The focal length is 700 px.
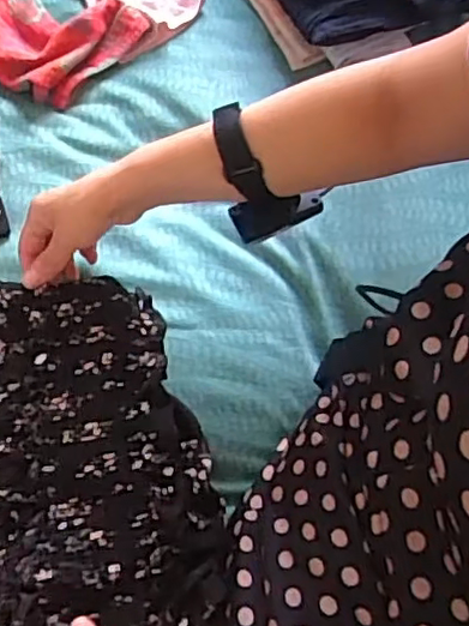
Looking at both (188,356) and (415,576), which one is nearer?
(415,576)

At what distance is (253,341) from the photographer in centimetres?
61.5

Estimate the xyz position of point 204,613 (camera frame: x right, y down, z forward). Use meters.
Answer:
(-0.022, 0.200, 0.519)

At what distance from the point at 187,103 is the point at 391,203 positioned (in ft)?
0.731

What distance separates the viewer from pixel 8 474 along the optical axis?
1.721 feet

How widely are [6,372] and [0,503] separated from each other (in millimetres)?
95

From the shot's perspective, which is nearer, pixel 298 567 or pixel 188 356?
pixel 298 567

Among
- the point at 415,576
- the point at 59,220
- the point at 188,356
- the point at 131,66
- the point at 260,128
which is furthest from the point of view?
the point at 131,66

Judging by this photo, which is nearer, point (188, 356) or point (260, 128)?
point (260, 128)

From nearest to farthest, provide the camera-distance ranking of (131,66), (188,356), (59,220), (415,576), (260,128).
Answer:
1. (415,576)
2. (260,128)
3. (59,220)
4. (188,356)
5. (131,66)

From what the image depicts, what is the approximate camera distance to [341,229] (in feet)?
2.126

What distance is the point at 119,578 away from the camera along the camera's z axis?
0.507 m

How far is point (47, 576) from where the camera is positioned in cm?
49.7

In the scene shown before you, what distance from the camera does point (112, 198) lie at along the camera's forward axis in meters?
0.519

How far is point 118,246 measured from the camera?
0.634 m

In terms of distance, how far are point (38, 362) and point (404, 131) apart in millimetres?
321

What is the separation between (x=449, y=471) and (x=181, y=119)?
1.551 ft

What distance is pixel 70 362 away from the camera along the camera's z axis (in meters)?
0.549

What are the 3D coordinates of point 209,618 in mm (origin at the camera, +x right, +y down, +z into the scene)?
(-19, 203, 519)

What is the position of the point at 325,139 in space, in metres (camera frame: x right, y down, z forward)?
(0.061, -0.116, 0.462)

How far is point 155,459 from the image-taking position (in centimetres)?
52.8

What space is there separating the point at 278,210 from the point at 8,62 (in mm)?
352

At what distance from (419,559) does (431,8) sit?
1.640ft
